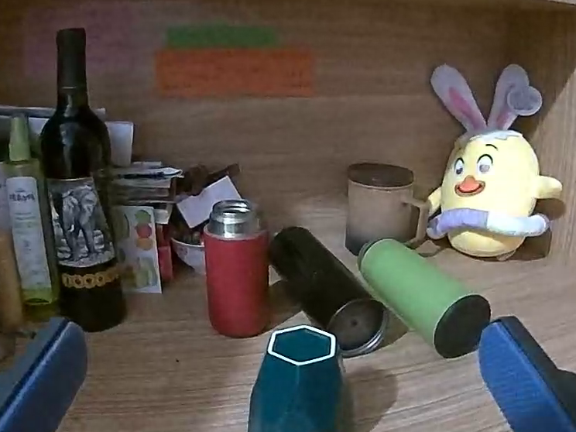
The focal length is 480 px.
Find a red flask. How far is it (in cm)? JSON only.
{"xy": [236, 269], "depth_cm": 42.7}
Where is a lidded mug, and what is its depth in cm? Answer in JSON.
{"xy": [382, 209], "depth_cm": 60.0}
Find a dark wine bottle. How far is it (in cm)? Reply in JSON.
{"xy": [80, 197], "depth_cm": 40.4}
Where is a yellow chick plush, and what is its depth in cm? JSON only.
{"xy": [490, 190], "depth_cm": 57.9}
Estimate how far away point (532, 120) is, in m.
0.636
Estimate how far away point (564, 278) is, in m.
0.553
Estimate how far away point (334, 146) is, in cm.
66.5
